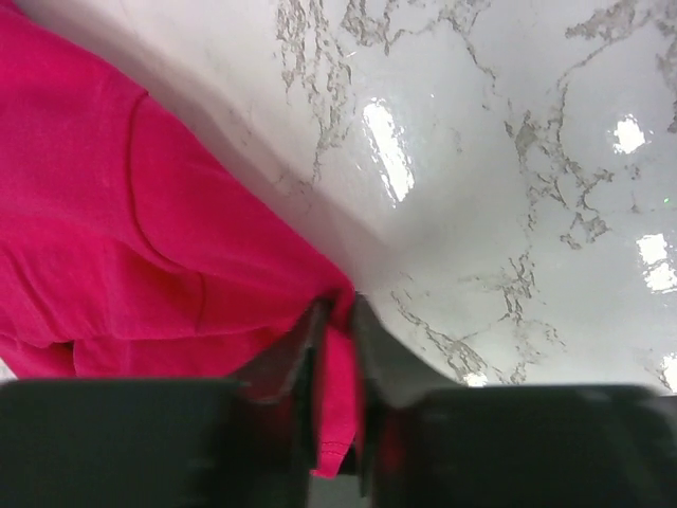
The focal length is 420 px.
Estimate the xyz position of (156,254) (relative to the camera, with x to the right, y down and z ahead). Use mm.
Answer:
(-68, 0, 149)

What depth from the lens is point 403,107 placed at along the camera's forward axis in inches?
4.87

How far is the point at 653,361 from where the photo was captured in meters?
0.126

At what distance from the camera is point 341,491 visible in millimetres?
207

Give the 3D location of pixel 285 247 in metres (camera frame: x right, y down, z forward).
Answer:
(-0.020, -0.003, 0.143)

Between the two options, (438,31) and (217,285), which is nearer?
(438,31)

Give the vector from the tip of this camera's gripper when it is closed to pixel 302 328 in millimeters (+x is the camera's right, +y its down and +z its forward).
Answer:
(-10, 1, -38)

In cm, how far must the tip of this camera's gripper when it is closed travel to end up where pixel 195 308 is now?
5.8

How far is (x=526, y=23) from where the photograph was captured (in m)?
0.104

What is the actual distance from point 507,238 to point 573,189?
0.023 m

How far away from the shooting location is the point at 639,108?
4.02 inches

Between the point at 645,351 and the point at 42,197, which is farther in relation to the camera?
the point at 42,197

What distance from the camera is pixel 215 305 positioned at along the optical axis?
160 mm

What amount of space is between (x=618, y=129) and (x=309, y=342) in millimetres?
95

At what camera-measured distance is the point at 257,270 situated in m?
0.144

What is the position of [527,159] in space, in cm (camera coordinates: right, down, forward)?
(5.2, -2.7, 11.6)

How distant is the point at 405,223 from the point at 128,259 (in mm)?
107

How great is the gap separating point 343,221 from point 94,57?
0.105 meters

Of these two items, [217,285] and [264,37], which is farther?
[217,285]

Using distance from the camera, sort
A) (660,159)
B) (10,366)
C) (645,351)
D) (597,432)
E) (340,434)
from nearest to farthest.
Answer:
(597,432), (660,159), (645,351), (340,434), (10,366)

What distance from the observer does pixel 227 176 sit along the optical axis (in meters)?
0.146

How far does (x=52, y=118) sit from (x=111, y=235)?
0.046m

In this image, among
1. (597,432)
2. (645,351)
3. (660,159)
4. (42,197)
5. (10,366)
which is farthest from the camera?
(10,366)

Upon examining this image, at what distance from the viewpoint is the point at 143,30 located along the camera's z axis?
0.481ft

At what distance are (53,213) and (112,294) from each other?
0.038 metres

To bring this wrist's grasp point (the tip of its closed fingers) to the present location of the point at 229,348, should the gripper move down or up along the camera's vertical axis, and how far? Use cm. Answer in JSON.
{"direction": "down", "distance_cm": 1.9}

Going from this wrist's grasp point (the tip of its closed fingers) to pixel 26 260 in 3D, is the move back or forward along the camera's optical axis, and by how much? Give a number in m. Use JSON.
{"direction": "forward", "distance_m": 0.038}
